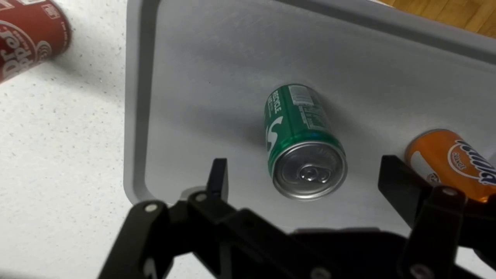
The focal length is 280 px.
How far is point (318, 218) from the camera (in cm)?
37.7
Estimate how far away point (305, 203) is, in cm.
36.3
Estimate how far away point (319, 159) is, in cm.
19.7
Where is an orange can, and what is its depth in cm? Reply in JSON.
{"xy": [441, 157], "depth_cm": 26.9}
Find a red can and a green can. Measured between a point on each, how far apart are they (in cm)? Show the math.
Red can: at (35, 31), depth ~ 21.4 cm
Green can: at (307, 159), depth ~ 19.6 cm
Difference across the image ~ 22.3 cm
Depth difference = 21.4 - 19.6 = 1.8 cm
Total distance = sqrt(difference across the image**2 + depth difference**2) = sqrt(22.3**2 + 1.8**2) = 22.4 cm
